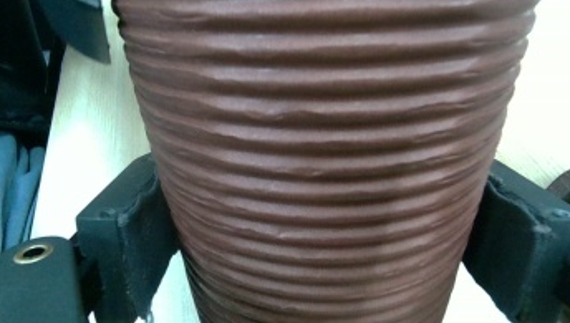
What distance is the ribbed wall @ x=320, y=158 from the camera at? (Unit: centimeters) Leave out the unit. 4.9
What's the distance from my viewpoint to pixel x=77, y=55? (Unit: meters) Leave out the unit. 0.313
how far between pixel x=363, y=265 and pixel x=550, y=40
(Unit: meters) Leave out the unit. 0.299
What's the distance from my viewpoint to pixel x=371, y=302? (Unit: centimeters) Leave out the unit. 6.3
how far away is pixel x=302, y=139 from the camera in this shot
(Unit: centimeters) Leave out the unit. 4.8
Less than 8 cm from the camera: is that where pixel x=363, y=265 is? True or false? True
